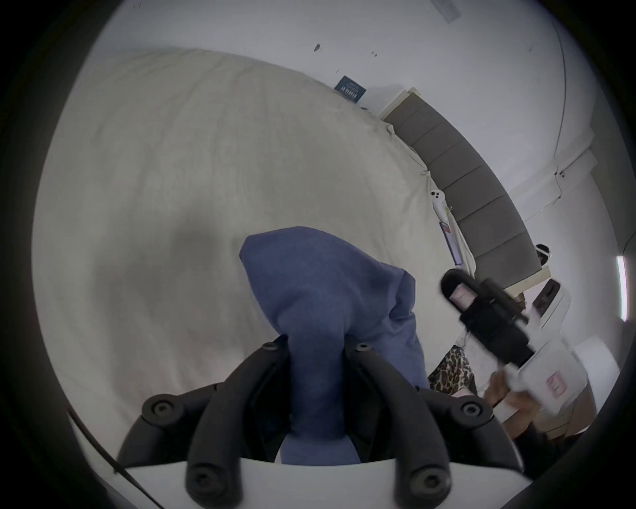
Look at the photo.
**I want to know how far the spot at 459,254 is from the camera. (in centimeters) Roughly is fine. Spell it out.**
Fifty-eight centimetres.

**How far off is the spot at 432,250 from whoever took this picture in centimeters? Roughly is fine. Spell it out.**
Forty-four centimetres.

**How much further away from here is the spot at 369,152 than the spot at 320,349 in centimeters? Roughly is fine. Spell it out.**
Thirty-seven centimetres.

